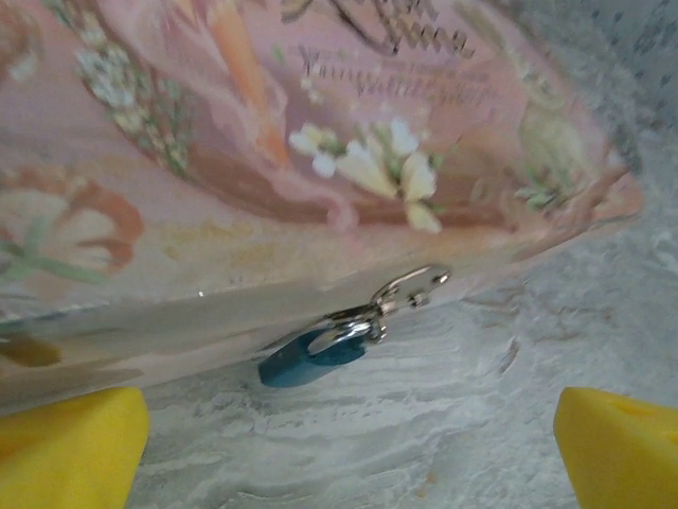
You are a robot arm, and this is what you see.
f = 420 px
Q: I want to know how far the clasp located at (408, 292) is from the camera. (Unit: inches)
A: approximately 4.3 inches
Q: Work out which of the box located at (319, 159) and the counter located at (477, 425) is closer to the camera.
A: the box
Q: distance from camera to pixel (264, 199)? (Unit: inches)
A: approximately 2.9 inches
Q: Which is at a greater distance from the camera, pixel (445, 181) or pixel (567, 277)?
A: pixel (567, 277)
Q: Say whether pixel (483, 79) sits closer to the lens than pixel (360, 92) does. True or false?
A: false
Q: Of pixel (243, 56) and pixel (283, 431), which has the smaller depth?
A: pixel (243, 56)
Q: How far is pixel (567, 277) to the box located at (319, 159)? (Unit: inches)
A: approximately 9.1 inches
